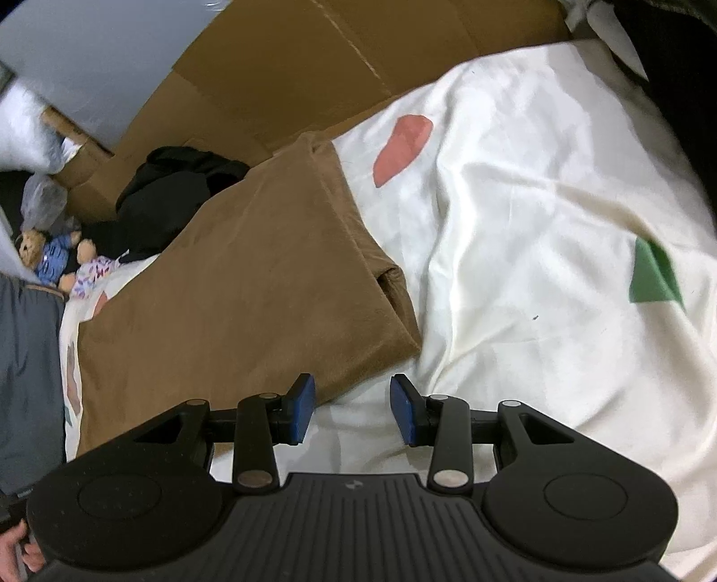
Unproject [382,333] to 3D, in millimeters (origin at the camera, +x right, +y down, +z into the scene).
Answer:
(14, 15, 169)

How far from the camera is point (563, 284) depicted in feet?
0.451

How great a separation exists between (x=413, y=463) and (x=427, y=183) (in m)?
0.179

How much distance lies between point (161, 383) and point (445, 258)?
31.5 centimetres

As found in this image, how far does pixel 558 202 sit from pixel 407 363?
0.123 meters

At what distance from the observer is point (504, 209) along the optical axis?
6.82 inches

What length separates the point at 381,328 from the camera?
6.70 inches

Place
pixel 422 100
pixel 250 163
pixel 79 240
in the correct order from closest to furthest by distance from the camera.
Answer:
pixel 422 100
pixel 250 163
pixel 79 240

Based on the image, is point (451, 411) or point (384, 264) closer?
point (451, 411)

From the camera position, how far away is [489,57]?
0.721 ft

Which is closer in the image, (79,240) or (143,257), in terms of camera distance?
(143,257)

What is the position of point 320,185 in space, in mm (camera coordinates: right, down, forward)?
(-29, -100, 270)

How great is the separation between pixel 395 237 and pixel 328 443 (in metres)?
0.135

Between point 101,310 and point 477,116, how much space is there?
2.023 ft

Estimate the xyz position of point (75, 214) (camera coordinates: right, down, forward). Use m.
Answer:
(-0.763, -0.242, 0.648)

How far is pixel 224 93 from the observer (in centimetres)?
36.4

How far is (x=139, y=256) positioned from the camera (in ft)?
1.756

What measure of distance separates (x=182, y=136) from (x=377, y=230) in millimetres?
445

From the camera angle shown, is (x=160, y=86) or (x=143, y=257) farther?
(x=143, y=257)

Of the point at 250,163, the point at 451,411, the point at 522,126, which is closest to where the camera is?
the point at 451,411

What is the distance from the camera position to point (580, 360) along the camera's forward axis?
0.120 metres

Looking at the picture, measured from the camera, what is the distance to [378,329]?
0.171 meters

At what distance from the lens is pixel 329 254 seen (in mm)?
220
